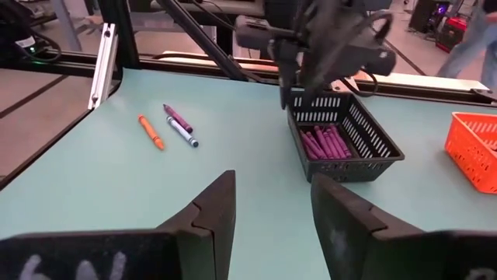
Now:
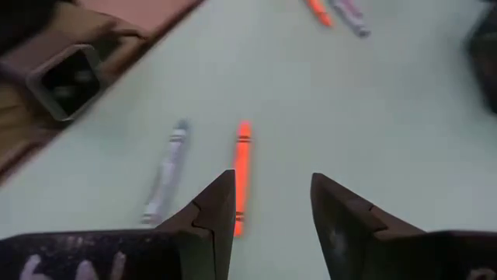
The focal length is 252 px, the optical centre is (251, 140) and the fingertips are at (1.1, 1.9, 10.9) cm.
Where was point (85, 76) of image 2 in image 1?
out of view
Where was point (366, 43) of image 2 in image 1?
[200, 151]
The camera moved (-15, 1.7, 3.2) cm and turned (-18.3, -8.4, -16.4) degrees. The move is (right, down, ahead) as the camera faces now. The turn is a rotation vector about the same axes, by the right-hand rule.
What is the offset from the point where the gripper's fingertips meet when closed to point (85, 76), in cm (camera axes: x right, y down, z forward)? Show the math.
In image 1: out of view, so can't triangulate
Depth ≈ 16.4 cm
Right of the camera ≈ -11.0 cm
Down from the camera ≈ -4.2 cm
From the fingertips = (right, down, depth) - fingertips = (-11.0, -4.2, 16.4) - (1.1, 1.9, 10.9) = (-12.1, -6.1, 5.5) cm
Between the fingers? no
